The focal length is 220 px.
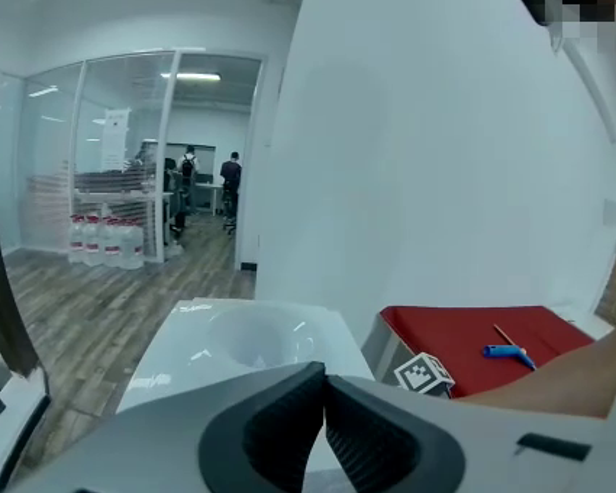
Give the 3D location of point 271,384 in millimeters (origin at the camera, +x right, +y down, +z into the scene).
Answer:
(-15, 55, 77)

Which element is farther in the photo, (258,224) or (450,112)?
(258,224)

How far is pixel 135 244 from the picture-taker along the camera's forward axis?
2129mm

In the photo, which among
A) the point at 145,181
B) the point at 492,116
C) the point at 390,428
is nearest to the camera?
the point at 390,428

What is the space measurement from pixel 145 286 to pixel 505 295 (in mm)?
2659

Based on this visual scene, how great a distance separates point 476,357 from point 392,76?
75.1cm

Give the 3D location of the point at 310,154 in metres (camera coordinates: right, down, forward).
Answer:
(0.005, -0.208, 0.480)

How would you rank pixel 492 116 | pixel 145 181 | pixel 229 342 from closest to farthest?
pixel 229 342, pixel 492 116, pixel 145 181

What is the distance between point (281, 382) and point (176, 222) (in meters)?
4.25

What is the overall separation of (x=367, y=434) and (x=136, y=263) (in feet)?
9.32

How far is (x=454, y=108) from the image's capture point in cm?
49.5

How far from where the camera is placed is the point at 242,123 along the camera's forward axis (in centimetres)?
448.9

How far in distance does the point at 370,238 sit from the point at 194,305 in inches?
17.19

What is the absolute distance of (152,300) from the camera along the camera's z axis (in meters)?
1.63

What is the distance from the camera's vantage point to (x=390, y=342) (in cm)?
64.3

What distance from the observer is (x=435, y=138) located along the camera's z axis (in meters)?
0.51

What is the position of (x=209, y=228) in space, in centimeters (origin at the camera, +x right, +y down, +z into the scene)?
(-196.0, -38.3, 421.7)

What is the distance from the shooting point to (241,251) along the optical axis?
2486 millimetres

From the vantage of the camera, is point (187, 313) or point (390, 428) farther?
point (187, 313)

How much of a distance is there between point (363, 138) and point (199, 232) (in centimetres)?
392.3

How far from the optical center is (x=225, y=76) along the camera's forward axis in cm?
347.4

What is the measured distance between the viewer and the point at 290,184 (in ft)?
1.62
